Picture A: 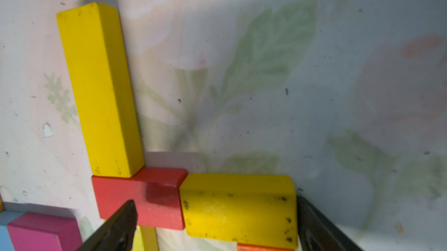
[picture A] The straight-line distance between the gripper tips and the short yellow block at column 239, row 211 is 16 mm.
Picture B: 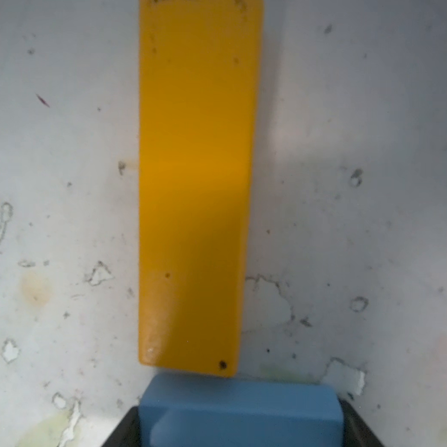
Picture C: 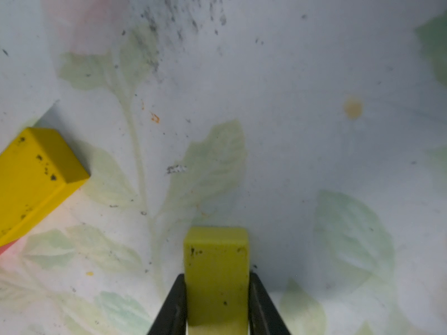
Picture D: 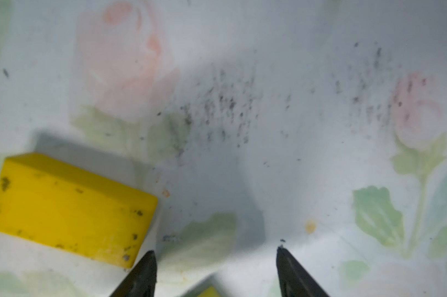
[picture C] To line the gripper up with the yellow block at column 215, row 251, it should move 2 mm right and 24 mm up.
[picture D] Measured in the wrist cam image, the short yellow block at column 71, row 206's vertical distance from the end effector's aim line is 35 mm up.
